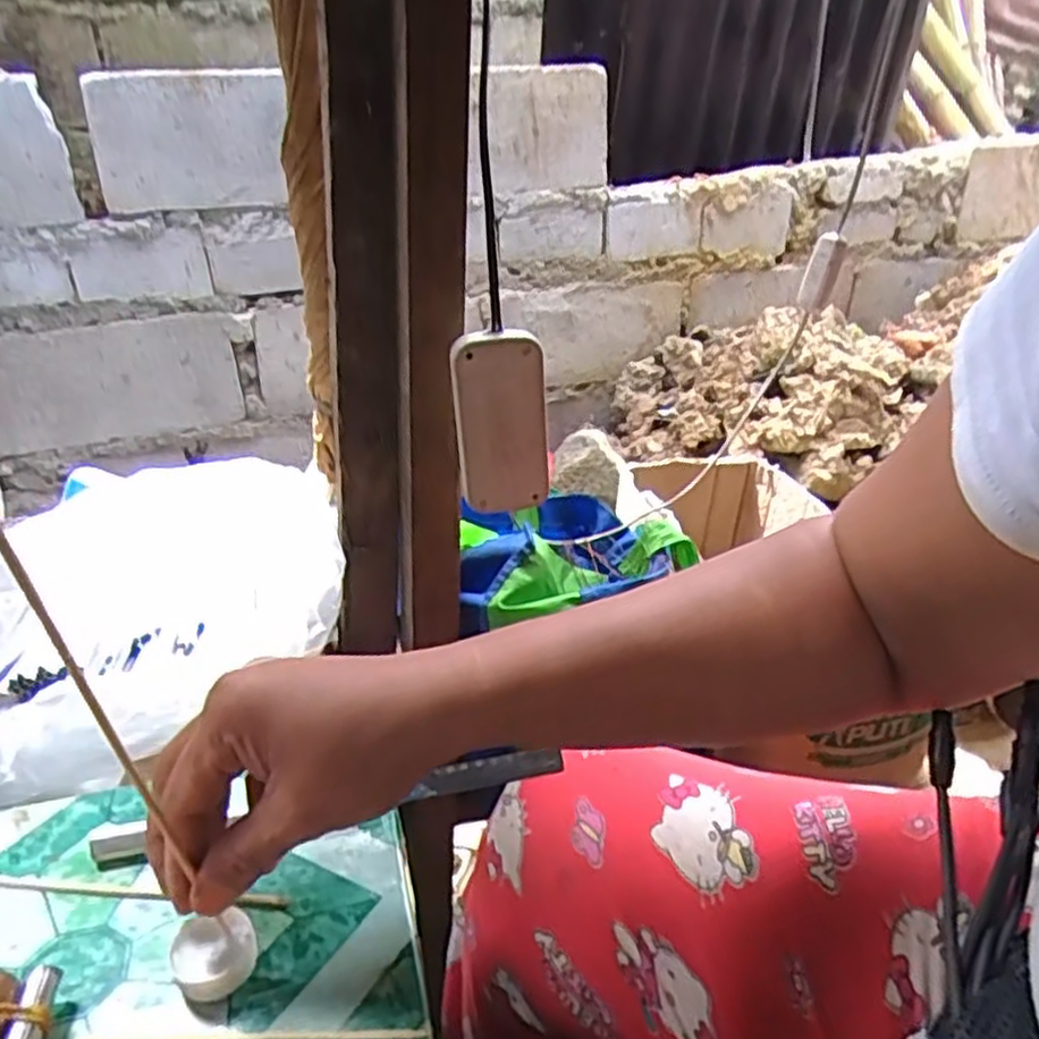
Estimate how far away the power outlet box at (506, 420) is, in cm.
53.5
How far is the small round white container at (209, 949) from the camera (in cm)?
31.1
